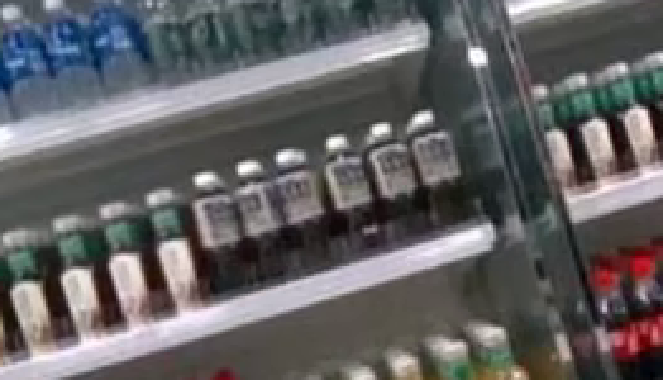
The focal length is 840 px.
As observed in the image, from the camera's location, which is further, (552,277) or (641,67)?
(641,67)

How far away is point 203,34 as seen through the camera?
4.381 ft

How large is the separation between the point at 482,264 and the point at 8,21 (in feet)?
2.75

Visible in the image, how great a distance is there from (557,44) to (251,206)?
693 millimetres

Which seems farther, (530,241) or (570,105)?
(570,105)

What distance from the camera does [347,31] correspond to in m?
1.36

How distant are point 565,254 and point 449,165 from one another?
0.25 meters

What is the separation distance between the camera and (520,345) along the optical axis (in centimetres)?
127.2

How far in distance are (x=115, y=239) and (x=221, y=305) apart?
0.18m

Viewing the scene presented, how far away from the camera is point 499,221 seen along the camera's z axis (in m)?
1.23

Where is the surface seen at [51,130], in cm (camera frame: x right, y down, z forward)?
(-42.0, -8.7, 132.1)

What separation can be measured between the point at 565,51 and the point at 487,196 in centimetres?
48.7

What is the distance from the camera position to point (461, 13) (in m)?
1.19

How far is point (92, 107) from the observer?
1.35 meters

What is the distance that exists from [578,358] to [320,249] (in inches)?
16.47

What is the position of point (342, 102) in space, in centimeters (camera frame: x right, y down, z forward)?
(2.4, -15.3, 151.5)

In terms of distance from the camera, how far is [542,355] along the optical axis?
119.3cm

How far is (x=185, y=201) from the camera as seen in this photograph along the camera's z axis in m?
1.28

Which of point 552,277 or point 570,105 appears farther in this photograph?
point 570,105

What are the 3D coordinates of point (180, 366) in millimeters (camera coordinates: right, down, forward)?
(-266, 315, 1502)

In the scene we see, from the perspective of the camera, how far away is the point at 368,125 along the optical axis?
155.3cm
